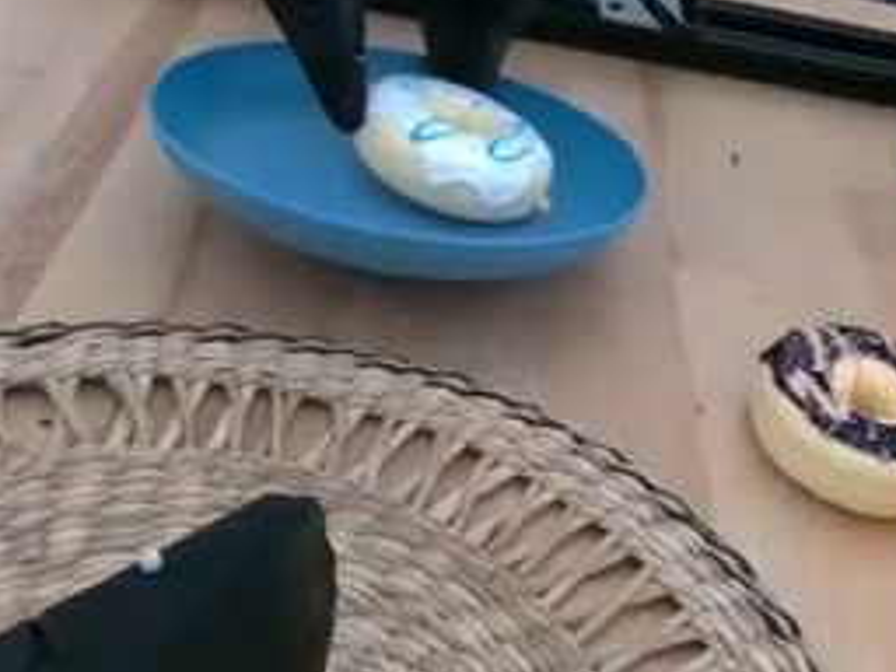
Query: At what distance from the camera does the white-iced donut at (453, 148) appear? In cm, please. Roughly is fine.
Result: 42 centimeters, roughly.
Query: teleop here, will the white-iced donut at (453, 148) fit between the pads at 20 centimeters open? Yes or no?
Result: Yes.
